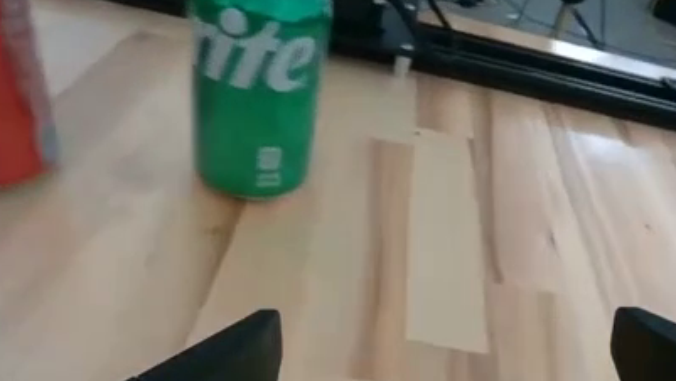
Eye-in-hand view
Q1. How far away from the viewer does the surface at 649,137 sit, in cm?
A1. 47.0

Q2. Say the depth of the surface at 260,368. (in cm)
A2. 9.3

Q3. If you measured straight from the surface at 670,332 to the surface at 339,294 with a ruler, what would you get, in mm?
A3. 195

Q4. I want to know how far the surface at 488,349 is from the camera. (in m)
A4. 0.251

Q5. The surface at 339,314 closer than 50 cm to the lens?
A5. Yes.

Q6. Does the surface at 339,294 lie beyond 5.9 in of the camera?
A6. Yes.

